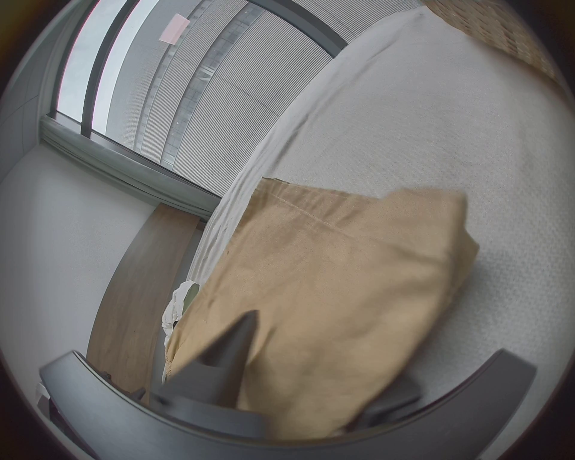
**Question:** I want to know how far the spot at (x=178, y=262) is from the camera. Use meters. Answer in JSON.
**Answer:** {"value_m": 0.948}

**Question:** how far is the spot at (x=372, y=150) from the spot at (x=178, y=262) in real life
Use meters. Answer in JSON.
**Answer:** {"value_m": 1.218}

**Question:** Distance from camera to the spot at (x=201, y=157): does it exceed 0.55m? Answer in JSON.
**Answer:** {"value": true}

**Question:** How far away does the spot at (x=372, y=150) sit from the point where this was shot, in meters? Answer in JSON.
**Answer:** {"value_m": 0.099}

